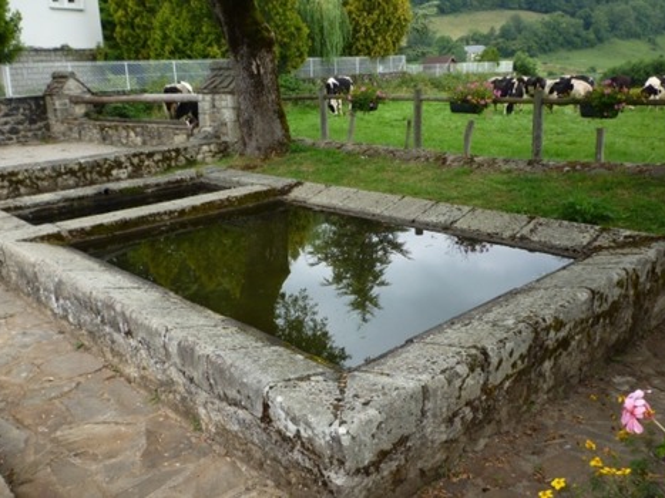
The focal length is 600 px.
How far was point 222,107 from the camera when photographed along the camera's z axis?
10056 mm

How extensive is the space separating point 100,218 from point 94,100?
9.53 m

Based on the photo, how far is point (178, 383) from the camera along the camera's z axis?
3077mm

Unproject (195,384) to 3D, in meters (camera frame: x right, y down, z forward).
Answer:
(-0.67, 0.67, 2.94)

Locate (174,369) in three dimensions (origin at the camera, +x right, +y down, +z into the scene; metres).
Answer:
(-0.81, 0.62, 3.07)

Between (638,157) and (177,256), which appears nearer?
(177,256)

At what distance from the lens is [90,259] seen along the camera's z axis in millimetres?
4435

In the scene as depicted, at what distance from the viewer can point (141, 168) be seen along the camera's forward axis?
9145 millimetres

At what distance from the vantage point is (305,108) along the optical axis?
777 inches

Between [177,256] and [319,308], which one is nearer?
[319,308]

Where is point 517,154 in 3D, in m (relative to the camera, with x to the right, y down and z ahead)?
(3.07, -1.57, 10.00)

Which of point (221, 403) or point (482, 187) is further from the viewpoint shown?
point (482, 187)

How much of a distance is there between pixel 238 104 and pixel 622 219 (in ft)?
20.5

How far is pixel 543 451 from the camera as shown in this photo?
2.87 meters

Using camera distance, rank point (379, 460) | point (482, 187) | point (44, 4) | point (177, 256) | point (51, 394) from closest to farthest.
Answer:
point (379, 460) < point (51, 394) < point (177, 256) < point (482, 187) < point (44, 4)

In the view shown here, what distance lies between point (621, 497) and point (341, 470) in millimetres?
1231

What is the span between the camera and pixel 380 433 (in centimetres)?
230

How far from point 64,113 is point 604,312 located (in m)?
14.1

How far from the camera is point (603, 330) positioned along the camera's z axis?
3.60 metres

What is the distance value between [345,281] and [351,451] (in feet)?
7.55

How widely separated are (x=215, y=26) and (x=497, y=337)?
19.4m

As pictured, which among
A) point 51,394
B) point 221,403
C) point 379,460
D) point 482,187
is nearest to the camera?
point 379,460

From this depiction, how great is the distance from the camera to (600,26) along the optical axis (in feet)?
228
